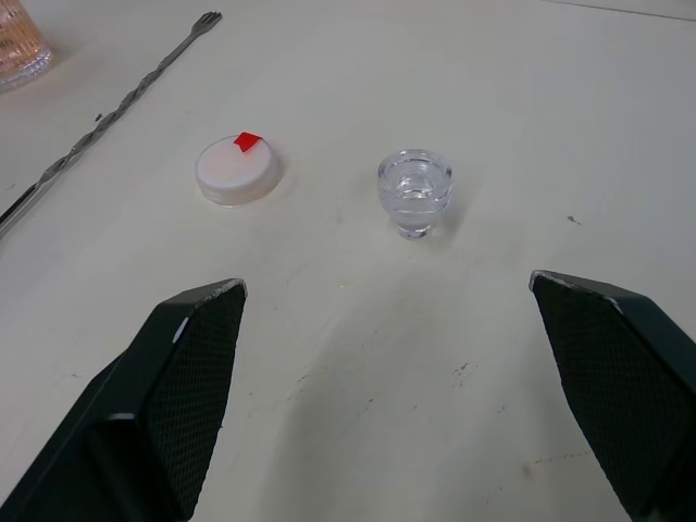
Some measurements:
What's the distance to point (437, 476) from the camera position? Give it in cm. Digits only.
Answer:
12.4
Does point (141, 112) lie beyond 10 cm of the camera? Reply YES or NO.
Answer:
YES
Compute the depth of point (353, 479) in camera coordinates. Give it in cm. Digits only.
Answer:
12.6
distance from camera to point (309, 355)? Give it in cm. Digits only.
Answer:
15.2
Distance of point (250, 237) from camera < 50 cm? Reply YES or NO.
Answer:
YES
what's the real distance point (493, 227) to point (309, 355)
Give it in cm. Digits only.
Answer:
9.1
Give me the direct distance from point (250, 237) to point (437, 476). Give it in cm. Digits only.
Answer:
12.1
